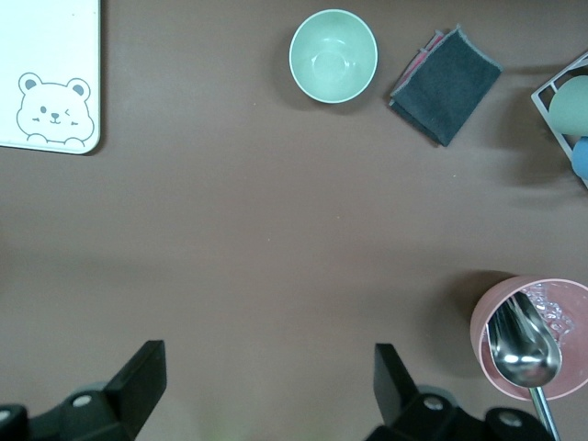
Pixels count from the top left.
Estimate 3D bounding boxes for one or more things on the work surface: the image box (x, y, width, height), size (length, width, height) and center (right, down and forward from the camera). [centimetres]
- mint green bowl: [289, 9, 89, 95], [11.7, 11.3, 4.9], [5.5, -22.7, 50.2] cm
- dark green cloth: [390, 28, 113, 118], [14.3, 11.0, 2.2], [22.2, -19.5, 52.1] cm

